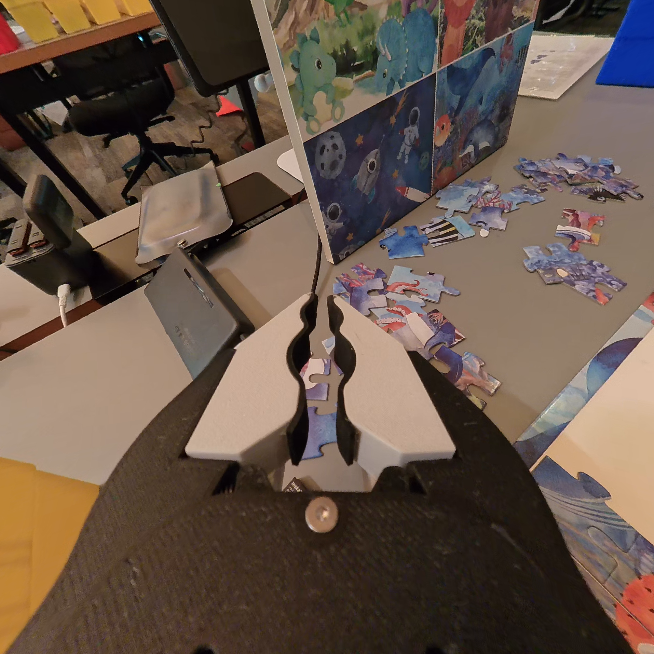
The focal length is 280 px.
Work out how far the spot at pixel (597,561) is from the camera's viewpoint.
Estimated at 13.9 cm.
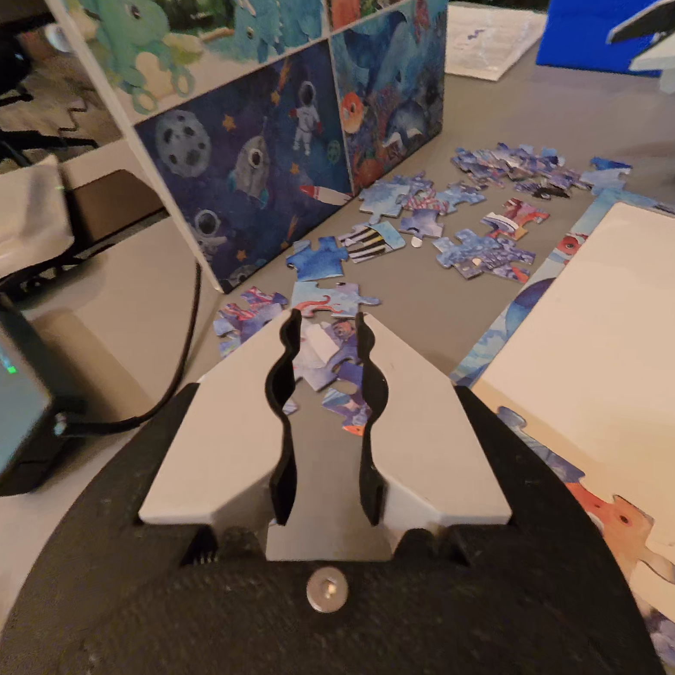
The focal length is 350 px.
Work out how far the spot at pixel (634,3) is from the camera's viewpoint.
Estimated at 39.7 cm.
